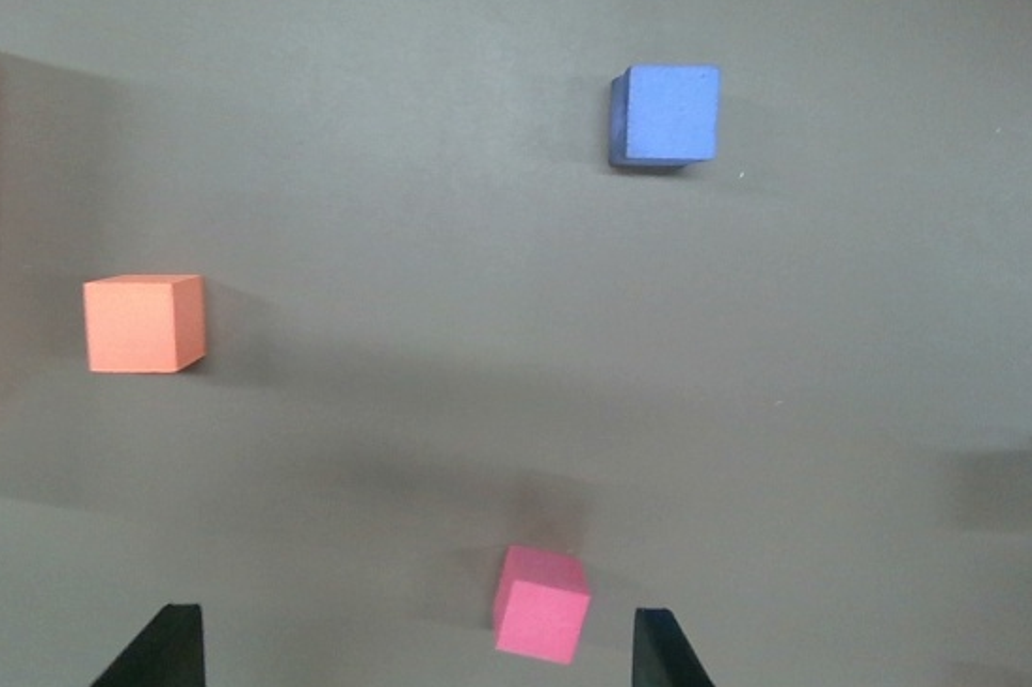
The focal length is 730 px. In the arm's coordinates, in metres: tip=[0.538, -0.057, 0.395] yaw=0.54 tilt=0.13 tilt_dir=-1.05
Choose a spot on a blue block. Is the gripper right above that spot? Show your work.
Blue block: pixel (663, 104)
Spot straight below the gripper: (455, 318)
Error right in the image ~ 0.141 m
Error up in the image ~ 0.148 m
Image right, in the arm's axes = (cos(yaw), sin(yaw)) = (cos(0.54), sin(0.54)) = (0.858, 0.514)
Image up, in the arm's axes = (-sin(yaw), cos(yaw)) = (-0.514, 0.858)
Move = error right * image right + error up * image up = 0.141 * (0.858, 0.514) + 0.148 * (-0.514, 0.858) = (0.045, 0.199) m
New position = tip + move = (0.538, -0.057) + (0.045, 0.199) = (0.583, 0.142) m
Distance to move = sqrt(0.045**2 + 0.199**2) = 0.204 m
Lined up (within 0.02 m)? 0.204 >= 0.02, so no
